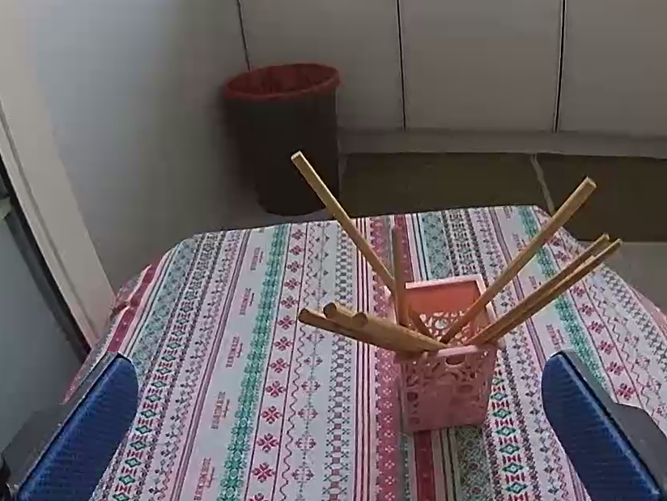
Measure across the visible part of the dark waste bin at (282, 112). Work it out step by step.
Physical span ≈ 23.0 cm
Edge pixels: (235, 139), (337, 139)
Span in pixels = 337 - 235 = 102 px
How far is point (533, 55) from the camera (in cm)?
112.5
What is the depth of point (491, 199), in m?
1.144
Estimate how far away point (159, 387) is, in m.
0.437
